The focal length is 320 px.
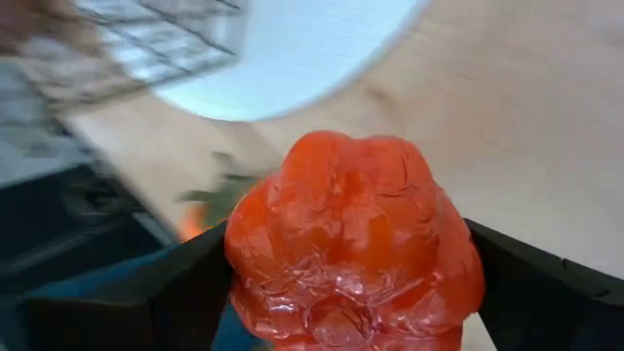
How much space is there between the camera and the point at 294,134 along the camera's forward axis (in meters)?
0.21

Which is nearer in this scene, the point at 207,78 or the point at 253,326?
the point at 253,326

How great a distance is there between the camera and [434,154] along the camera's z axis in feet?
0.55

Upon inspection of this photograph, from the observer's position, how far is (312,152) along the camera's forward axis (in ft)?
0.28

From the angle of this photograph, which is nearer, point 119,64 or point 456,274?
point 456,274

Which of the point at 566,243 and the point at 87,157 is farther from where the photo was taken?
the point at 87,157

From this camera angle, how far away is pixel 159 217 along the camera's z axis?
0.37 meters

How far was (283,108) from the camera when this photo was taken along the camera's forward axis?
20.8cm

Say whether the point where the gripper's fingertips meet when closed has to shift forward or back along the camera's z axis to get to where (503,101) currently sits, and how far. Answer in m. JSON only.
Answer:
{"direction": "forward", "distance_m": 0.033}

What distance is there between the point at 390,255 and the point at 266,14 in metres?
0.17

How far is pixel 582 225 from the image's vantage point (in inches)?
5.62

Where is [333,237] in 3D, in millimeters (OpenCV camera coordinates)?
(5, 14, 73)

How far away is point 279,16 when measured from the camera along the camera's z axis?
185 millimetres

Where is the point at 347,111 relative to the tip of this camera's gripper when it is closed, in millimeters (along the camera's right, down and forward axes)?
(10, -57, 77)

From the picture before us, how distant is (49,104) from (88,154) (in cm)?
9.0

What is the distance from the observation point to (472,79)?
14.5 cm

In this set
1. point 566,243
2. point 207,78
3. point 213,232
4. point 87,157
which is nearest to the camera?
point 213,232

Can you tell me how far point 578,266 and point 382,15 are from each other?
0.13m

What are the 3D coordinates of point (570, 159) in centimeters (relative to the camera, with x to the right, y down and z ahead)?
(11.2, -0.8, 13.6)

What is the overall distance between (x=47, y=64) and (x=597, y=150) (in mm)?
515

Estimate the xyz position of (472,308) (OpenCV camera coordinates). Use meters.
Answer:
(0.038, 0.032, 0.076)

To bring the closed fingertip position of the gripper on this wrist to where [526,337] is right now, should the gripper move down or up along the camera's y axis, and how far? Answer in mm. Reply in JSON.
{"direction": "down", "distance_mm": 19}

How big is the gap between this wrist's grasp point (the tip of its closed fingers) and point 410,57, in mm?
99

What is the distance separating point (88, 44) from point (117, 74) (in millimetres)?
48

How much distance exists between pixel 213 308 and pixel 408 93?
13.5 cm

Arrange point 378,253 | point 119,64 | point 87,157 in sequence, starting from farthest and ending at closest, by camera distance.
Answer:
point 87,157
point 119,64
point 378,253

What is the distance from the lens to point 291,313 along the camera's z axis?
80mm
